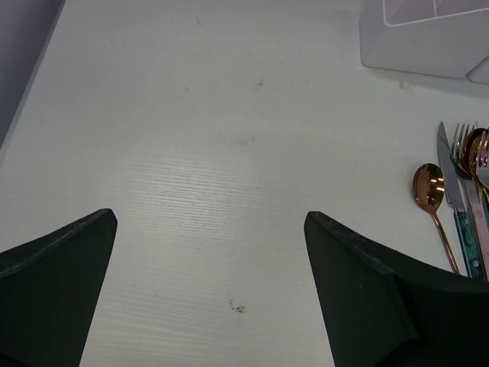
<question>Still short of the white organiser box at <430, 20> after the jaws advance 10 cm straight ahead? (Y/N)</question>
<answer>Y.</answer>
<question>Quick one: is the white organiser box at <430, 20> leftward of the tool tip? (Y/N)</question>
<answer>N.</answer>
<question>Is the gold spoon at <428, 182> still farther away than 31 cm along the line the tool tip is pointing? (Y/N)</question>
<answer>N.</answer>
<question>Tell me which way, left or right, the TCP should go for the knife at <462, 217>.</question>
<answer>Right.</answer>
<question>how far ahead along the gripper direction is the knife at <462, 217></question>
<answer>About 12.1 cm.</answer>
